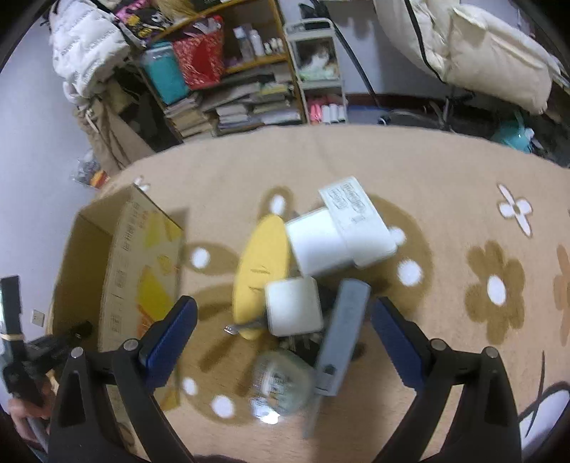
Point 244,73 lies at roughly 0.79 m from the camera.
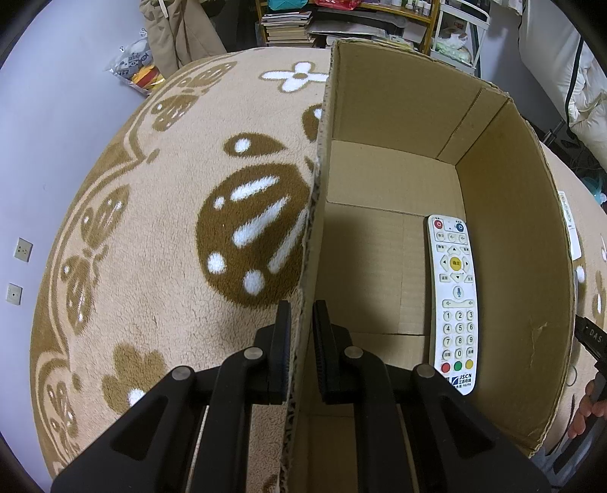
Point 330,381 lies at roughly 0.07 m from the camera.
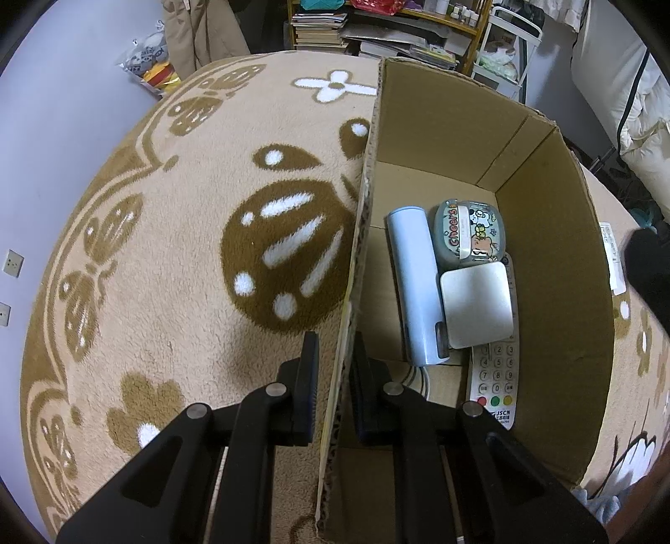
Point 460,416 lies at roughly 0.06 m from the camera.
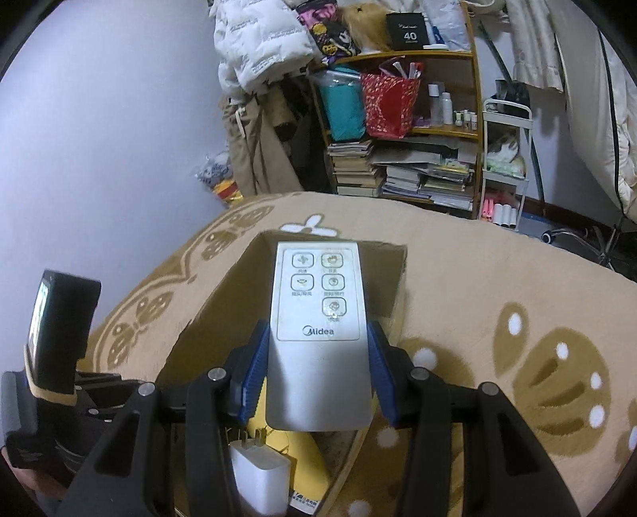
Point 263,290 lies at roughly 0.25 m from the camera.
